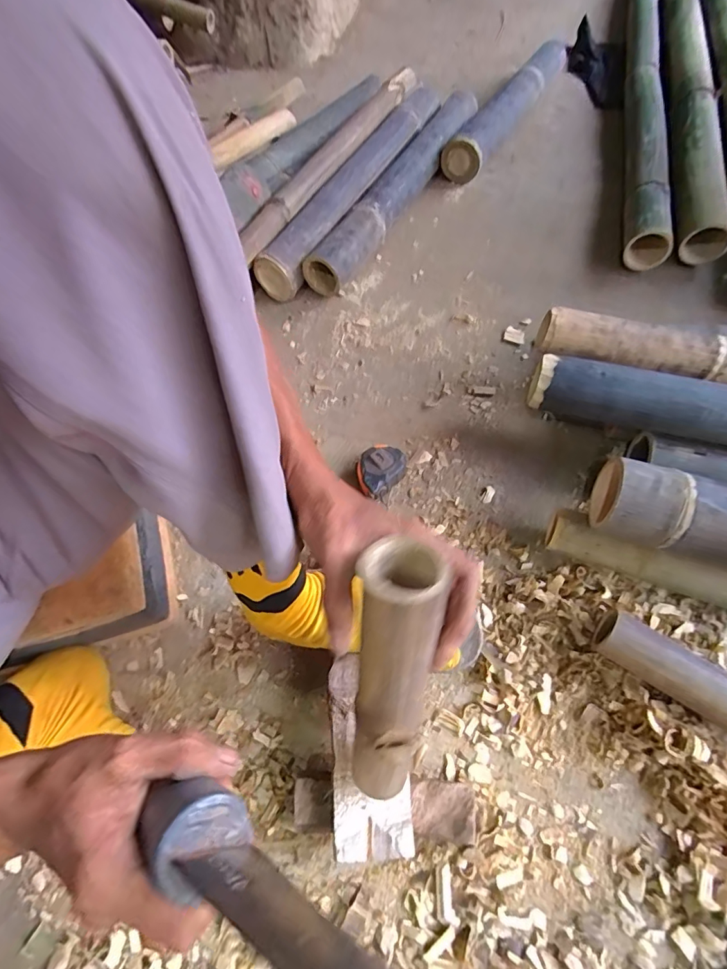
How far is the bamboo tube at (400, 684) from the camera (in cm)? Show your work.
Endpoints: (400, 536), (393, 797)
True size: about 17.5 cm
Size in the image = sqrt((400 - 393)^2 + (797 - 536)^2) = 261 px
Focal length: about 460 px
Depth = focal length * true size / size in the image = 460 * 17.5 / 261 = 30.8 cm
